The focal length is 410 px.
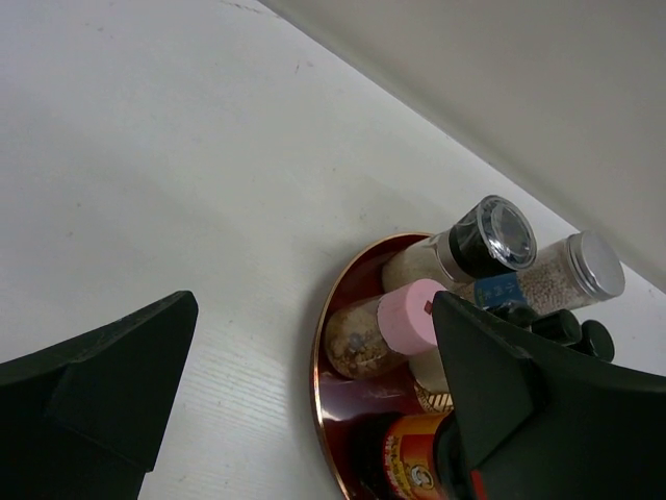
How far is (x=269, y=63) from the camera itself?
447 mm

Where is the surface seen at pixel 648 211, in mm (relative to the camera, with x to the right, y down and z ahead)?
(497, -67, 616)

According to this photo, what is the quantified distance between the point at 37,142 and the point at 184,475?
26.2 centimetres

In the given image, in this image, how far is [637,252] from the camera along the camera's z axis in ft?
2.270

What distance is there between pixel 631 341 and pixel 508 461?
660 millimetres

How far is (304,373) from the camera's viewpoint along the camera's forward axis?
0.332m

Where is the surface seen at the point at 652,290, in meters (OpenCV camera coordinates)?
(0.568, 0.059, 0.695)

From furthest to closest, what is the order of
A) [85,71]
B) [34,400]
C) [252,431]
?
[85,71], [252,431], [34,400]

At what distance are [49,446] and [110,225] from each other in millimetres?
260

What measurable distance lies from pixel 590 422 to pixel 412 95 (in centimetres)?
56.9

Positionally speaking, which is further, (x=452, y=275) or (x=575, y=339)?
(x=452, y=275)

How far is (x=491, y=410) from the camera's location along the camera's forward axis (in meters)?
0.097

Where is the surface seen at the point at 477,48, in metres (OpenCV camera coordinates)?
(0.186, -0.253, 0.492)

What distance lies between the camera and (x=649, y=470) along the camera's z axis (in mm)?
54

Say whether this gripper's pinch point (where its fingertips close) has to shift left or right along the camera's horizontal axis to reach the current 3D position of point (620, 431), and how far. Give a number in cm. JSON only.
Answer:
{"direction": "right", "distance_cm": 4.5}

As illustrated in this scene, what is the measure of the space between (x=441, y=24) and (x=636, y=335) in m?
0.536

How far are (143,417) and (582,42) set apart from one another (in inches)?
22.02

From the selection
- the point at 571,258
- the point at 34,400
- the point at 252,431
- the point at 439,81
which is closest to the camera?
the point at 34,400

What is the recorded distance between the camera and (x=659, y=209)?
609mm

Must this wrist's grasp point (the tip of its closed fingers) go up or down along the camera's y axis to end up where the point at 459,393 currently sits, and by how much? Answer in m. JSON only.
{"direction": "down", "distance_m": 0.025}

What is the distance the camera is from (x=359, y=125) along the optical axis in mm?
481

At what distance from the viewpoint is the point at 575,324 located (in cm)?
28.7

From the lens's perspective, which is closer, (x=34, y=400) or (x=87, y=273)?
(x=34, y=400)

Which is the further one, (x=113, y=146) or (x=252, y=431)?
(x=113, y=146)

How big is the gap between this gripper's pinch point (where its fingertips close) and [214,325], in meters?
0.185

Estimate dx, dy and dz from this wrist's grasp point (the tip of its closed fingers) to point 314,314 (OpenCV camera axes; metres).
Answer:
(-0.004, 0.035, 0.208)

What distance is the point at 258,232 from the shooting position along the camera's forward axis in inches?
14.19
